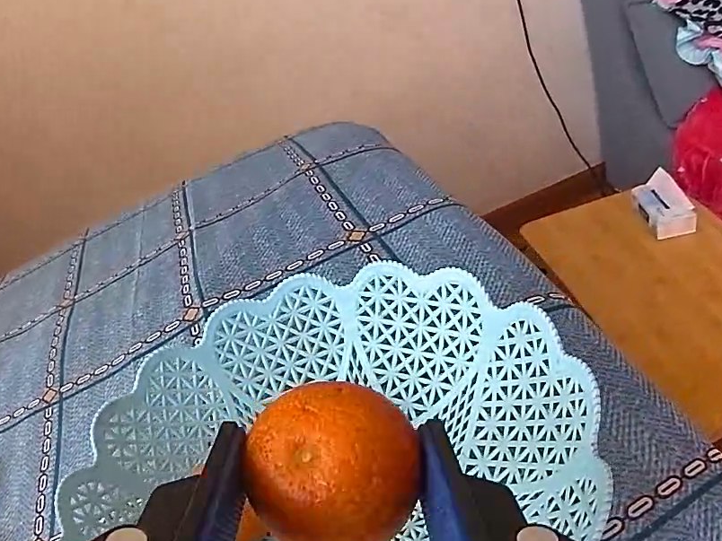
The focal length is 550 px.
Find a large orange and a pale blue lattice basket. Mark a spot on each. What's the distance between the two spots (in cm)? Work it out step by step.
Large orange: pixel (331, 467), depth ≈ 10.0 cm
Pale blue lattice basket: pixel (525, 385), depth ≈ 19.7 cm
Difference across the image ≈ 7.3 cm
Depth difference = 19.7 - 10.0 = 9.7 cm
Total distance = sqrt(difference across the image^2 + depth difference^2) = sqrt(7.3^2 + 9.7^2) = 12.1 cm
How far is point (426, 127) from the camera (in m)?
1.297
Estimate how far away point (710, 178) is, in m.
1.017
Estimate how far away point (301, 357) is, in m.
0.268
